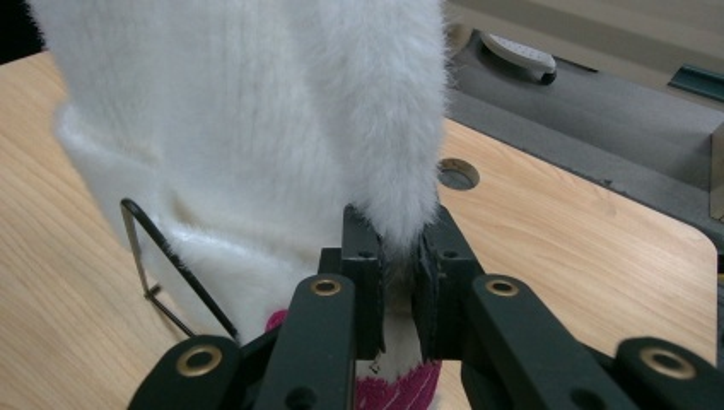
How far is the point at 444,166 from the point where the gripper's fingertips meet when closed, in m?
0.309

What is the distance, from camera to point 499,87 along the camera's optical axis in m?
1.640

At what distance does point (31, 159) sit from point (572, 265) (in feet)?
1.728

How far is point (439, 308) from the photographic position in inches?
3.09

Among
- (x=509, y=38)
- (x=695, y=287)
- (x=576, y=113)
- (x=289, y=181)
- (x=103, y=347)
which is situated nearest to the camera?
(x=289, y=181)

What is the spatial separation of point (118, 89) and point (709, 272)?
1.515 ft

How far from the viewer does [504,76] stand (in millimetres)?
1717

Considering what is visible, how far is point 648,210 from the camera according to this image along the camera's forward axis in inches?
15.01

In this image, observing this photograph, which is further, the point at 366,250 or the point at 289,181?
the point at 289,181

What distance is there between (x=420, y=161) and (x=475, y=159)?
0.349 metres

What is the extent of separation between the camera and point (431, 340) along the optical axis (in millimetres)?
81

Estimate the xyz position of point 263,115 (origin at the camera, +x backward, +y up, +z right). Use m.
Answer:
(-0.098, 0.024, -0.026)

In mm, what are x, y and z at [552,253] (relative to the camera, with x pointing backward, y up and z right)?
(-337, -44, 175)

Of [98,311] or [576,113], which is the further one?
[576,113]

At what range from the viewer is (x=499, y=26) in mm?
1262

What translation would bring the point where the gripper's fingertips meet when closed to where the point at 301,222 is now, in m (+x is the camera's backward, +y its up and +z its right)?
(0.002, 0.003, -0.027)

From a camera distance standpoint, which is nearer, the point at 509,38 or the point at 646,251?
the point at 646,251

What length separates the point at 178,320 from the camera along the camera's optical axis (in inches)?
10.49

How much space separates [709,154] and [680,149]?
0.103m

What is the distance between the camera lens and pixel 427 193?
0.300 ft

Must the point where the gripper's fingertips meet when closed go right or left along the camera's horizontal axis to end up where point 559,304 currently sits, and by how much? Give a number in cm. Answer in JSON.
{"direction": "right", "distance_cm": 15.4}

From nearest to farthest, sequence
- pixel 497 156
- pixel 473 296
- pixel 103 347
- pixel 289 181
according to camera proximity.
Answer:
pixel 473 296, pixel 289 181, pixel 103 347, pixel 497 156

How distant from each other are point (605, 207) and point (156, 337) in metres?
0.425

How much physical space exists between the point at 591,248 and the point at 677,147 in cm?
152.2

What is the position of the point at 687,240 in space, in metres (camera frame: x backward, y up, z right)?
(-0.359, -0.033, 0.319)

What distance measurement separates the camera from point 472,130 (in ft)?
1.471

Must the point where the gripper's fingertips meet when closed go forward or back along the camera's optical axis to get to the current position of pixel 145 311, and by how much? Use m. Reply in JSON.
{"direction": "forward", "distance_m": 0.162}
